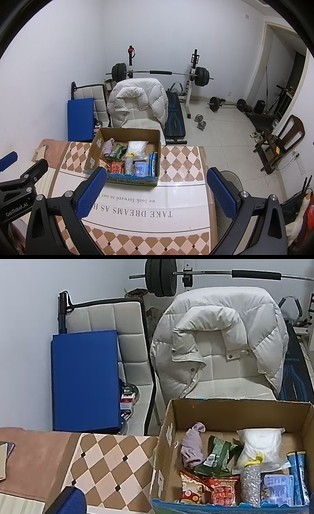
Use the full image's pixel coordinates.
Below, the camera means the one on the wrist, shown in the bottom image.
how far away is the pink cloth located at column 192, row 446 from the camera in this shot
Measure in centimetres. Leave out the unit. 58.4
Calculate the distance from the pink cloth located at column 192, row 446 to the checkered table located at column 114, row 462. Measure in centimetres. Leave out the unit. 20.3
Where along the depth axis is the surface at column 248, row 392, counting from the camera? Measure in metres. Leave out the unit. 1.163
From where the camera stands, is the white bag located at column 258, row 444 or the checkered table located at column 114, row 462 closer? white bag
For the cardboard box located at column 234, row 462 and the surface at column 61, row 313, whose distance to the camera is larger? surface at column 61, row 313
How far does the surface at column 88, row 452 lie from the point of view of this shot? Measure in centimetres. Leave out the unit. 67.8
